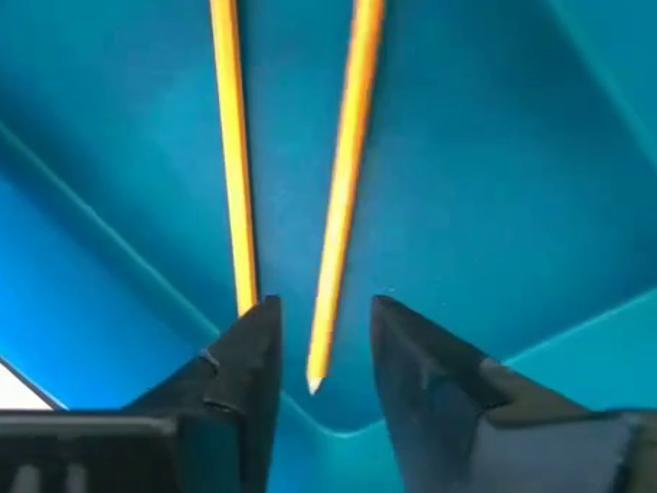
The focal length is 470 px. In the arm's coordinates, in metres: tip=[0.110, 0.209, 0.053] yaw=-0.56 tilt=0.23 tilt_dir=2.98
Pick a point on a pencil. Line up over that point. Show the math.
Pencil: at (322, 339)
Where the gripper would land: (358, 215)
Gap right in the picture ≈ -0.011 m
Gap up in the picture ≈ -0.053 m
Picture right, in the arm's axes = (cos(yaw), sin(yaw)) = (cos(-0.56), sin(-0.56)) = (0.847, -0.531)
Picture up, in the arm's axes = (-sin(yaw), cos(yaw)) = (0.531, 0.847)
Move = gap right × picture right + gap up × picture up = -0.011 × (0.847, -0.531) + (-0.053) × (0.531, 0.847) = (-0.037, -0.039) m
Goal = tip + move = (0.110, 0.209) + (-0.037, -0.039) = (0.073, 0.170) m
Distance to move = √((-0.037)² + (-0.039)²) = 0.054 m
Lined up already (within 0.02 m)? 0.054 ≥ 0.02, so no
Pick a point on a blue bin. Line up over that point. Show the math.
Blue bin: at (26, 166)
Where the gripper would land: (358, 215)
Gap right in the picture ≈ -0.130 m
Gap up in the picture ≈ 0.013 m
Picture right, in the arm's axes = (cos(yaw), sin(yaw)) = (cos(-0.56), sin(-0.56)) = (0.847, -0.531)
Picture up, in the arm's axes = (-sin(yaw), cos(yaw)) = (0.531, 0.847)
Move = gap right × picture right + gap up × picture up = -0.130 × (0.847, -0.531) + 0.013 × (0.531, 0.847) = (-0.103, 0.080) m
Goal = tip + move = (0.110, 0.209) + (-0.103, 0.080) = (0.007, 0.289) m
Distance to move = √((-0.103)² + 0.080²) = 0.130 m
Lined up already (within 0.02 m)? 0.130 ≥ 0.02, so no
